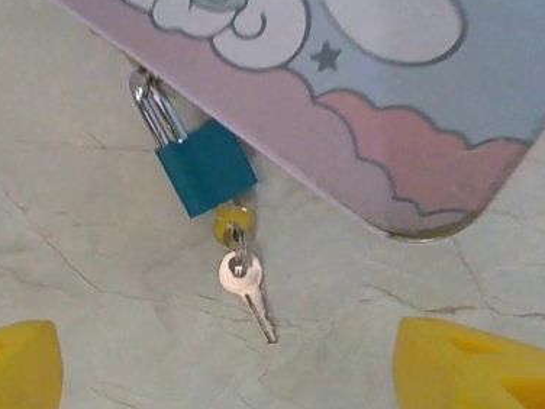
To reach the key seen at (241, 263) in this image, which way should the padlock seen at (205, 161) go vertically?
down

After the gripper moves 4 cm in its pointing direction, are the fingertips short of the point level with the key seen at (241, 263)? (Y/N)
Y

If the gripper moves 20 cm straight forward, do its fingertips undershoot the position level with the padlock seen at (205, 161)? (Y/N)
N

